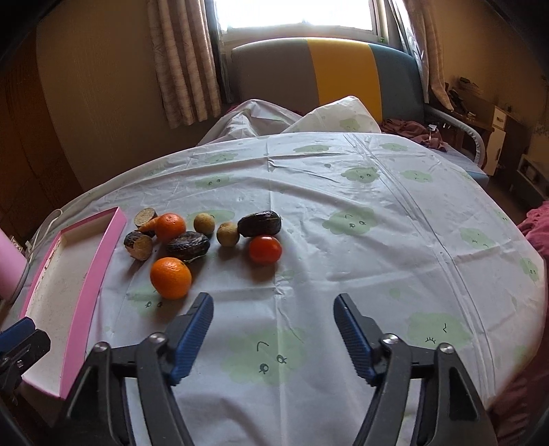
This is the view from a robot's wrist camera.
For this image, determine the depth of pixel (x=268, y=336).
0.148 meters
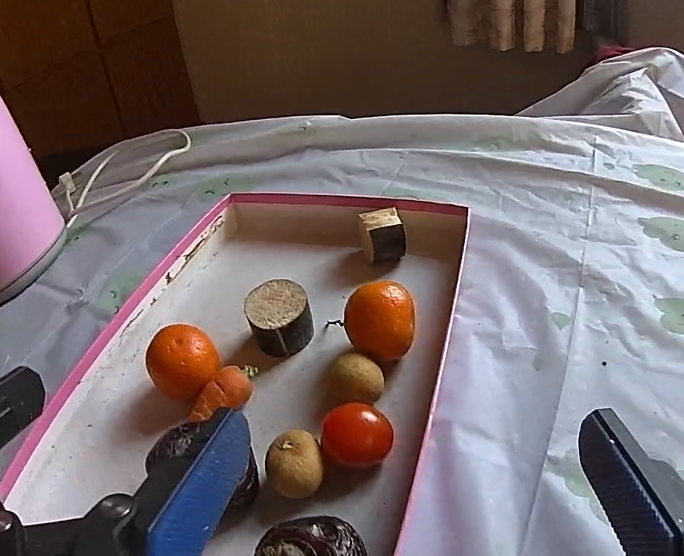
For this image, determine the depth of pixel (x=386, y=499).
0.173 meters
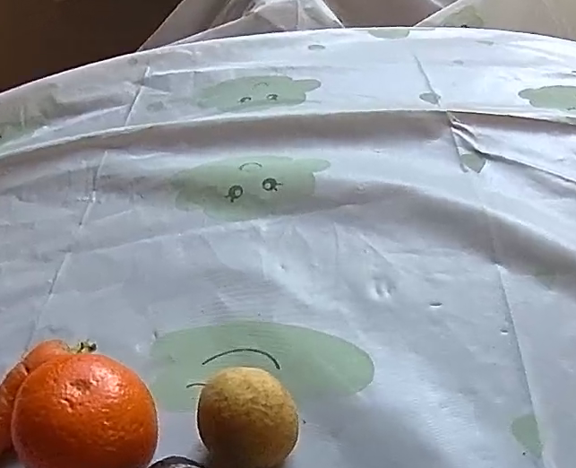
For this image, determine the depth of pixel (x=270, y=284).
0.186 meters
